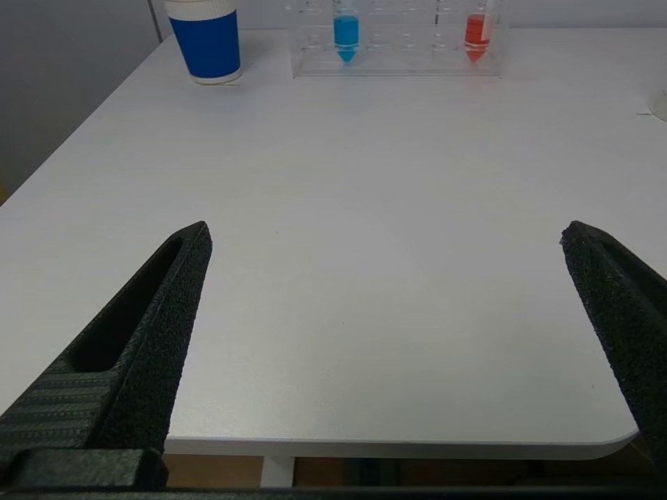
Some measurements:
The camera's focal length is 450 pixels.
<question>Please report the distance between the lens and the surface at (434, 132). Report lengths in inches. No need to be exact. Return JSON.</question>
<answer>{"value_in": 17}</answer>
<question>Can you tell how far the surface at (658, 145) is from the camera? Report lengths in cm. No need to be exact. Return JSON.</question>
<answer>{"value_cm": 39}</answer>
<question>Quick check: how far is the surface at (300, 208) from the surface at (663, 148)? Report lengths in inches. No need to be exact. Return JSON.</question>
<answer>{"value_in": 13}</answer>
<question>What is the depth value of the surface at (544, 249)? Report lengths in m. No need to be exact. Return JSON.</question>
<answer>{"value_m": 0.30}</answer>
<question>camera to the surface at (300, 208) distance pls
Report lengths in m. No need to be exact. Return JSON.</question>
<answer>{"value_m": 0.35}</answer>
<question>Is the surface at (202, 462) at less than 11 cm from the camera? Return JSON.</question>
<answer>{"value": false}</answer>
